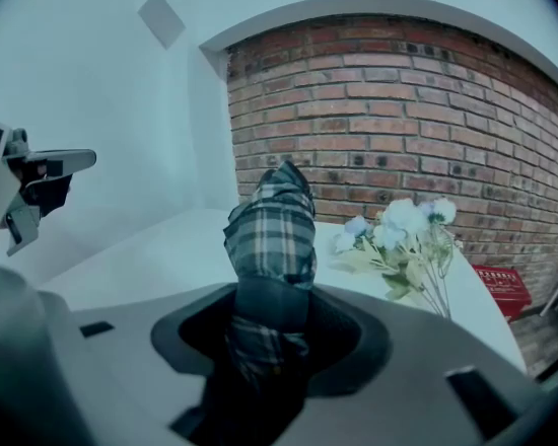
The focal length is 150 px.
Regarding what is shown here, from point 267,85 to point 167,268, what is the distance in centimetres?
67.5

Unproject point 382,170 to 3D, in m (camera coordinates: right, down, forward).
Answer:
(0.358, -0.170, 0.454)

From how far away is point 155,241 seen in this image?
12.87 inches

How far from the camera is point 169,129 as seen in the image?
45.2 cm

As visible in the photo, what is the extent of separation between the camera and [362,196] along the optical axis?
1.691 feet

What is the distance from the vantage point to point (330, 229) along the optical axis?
358 mm

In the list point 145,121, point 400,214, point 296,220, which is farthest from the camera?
point 145,121

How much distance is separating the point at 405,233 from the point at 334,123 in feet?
1.46

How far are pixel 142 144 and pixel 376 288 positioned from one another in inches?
30.16

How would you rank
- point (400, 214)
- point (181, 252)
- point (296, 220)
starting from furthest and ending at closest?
1. point (181, 252)
2. point (400, 214)
3. point (296, 220)

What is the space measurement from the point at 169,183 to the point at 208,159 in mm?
195

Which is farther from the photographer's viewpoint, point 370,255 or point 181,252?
point 181,252

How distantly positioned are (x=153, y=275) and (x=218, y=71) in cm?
78.7

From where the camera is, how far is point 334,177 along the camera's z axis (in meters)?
0.53

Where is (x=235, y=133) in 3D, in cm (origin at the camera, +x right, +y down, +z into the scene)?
(-18.6, -39.3, 58.4)

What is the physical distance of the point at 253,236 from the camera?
94 mm

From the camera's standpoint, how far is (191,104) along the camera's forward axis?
39.8 cm

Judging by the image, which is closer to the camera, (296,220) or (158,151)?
(296,220)

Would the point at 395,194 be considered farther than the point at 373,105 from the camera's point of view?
Yes

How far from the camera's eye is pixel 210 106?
1.548 feet

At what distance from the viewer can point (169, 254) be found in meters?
0.28

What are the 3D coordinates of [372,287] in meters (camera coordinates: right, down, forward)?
(0.136, 0.095, 0.200)
